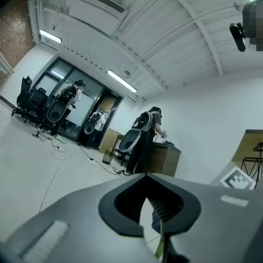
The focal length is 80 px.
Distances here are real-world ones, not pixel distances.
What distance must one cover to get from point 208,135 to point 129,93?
3.535 meters

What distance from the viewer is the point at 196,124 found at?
1.371 meters

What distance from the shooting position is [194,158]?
117.5 centimetres

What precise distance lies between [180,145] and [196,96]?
1.330 meters

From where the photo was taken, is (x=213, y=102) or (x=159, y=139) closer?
(x=213, y=102)

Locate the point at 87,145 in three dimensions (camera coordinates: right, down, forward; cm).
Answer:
(-143.1, 45.4, 261.5)

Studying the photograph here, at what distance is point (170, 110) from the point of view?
2165 mm

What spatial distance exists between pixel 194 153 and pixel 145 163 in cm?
88.9

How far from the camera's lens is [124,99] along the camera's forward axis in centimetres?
376.6

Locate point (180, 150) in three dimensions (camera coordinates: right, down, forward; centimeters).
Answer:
(93.0, 36.9, 140.4)

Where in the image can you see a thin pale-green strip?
[160, 247]

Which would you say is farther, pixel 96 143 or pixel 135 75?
pixel 96 143

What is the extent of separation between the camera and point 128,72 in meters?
2.315

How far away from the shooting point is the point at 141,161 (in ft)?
4.348

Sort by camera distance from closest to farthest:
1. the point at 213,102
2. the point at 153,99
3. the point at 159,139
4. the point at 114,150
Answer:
the point at 213,102
the point at 159,139
the point at 114,150
the point at 153,99

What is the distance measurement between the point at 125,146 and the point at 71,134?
2673 mm

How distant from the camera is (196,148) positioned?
3.955 ft

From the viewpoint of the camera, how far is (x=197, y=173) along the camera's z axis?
1.024 metres
